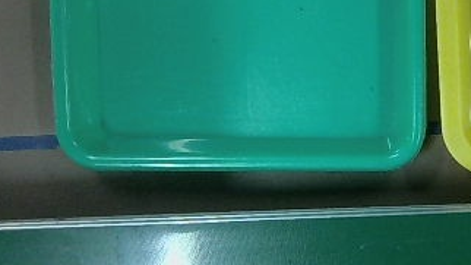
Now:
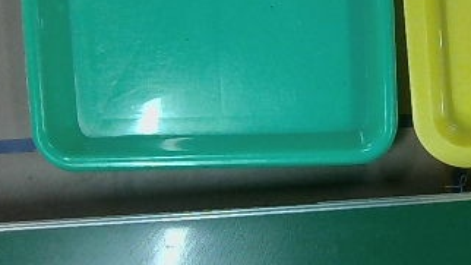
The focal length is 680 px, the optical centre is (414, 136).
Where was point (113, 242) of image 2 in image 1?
[137, 243]
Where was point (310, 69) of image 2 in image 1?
[338, 73]
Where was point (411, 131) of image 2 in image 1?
[439, 138]
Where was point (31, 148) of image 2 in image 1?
[55, 145]
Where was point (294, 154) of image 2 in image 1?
[320, 159]
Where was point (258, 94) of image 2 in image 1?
[284, 97]
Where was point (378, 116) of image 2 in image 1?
[405, 122]
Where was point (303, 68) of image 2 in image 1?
[331, 71]
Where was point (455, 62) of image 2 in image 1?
out of view
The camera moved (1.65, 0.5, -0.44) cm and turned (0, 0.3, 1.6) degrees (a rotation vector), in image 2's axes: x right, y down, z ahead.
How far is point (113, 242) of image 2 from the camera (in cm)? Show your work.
Same point in image 1: (137, 243)
Lens distortion: small
Corrected for the turn = (137, 243) rotated by (0, -0.3, -1.6) degrees = (136, 251)
Shift in x = 136 − 113 = 23 px
Pixels from centre = 136 − 414 = -278 px
Depth = (focal length × move right − pixels from centre × move ahead) / shift = (680 × 1.65 − (-278) × (-0.44)) / 23 = (1122 − 122.32) / 23 = 999.68 / 23 = 43.5 cm
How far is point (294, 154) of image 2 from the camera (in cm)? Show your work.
Same point in image 1: (320, 159)
Lens distortion: small
Corrected for the turn = (320, 159) rotated by (0, -0.3, -1.6) degrees = (317, 162)
Shift in x = 317 − 294 = 23 px
Pixels from centre = 317 − 414 = -97 px
Depth = (focal length × move right − pixels from centre × move ahead) / shift = (680 × 1.65 − (-97) × (-0.44)) / 23 = (1122 − 42.68) / 23 = 1079.32 / 23 = 46.9 cm
